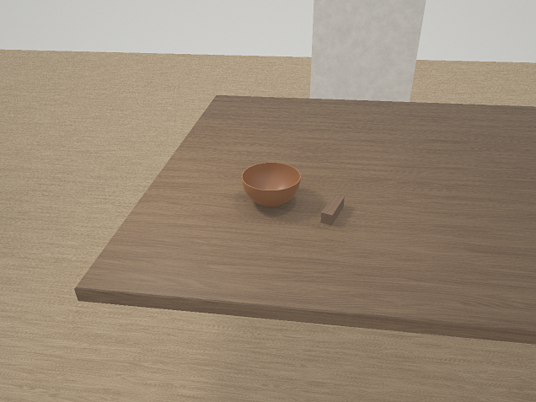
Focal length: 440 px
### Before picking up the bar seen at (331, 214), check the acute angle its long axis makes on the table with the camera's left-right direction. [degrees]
64 degrees

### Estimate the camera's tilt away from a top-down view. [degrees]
58 degrees

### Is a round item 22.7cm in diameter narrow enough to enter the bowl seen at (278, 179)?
no

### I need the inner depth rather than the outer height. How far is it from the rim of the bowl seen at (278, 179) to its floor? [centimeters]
5.7cm

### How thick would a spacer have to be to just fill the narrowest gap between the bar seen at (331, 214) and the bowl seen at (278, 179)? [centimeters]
6.6cm

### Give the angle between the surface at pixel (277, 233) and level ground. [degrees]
0 degrees

